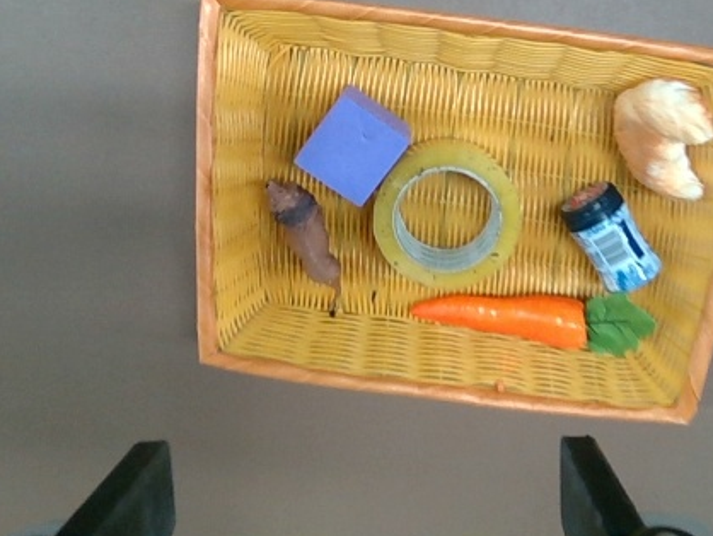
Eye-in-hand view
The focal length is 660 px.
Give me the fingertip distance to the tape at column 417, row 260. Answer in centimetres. Roughly 34.6 centimeters.
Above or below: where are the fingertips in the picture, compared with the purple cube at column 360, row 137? The fingertips appear below the purple cube at column 360, row 137 in the picture.
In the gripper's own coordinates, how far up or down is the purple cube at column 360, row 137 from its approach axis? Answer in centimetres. Moving 7.3 centimeters up aligns it.
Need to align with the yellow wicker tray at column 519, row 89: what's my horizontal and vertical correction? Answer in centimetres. Translate 9.9 centimeters right and 11.0 centimeters up.
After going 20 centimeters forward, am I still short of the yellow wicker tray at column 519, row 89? yes
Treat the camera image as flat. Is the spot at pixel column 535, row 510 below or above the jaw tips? In the camera image, the spot at pixel column 535, row 510 is below the jaw tips.
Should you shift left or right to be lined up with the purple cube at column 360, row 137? It's left for the purple cube at column 360, row 137.
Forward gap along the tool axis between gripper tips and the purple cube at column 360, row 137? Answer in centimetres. Around 31.8 centimeters to go.
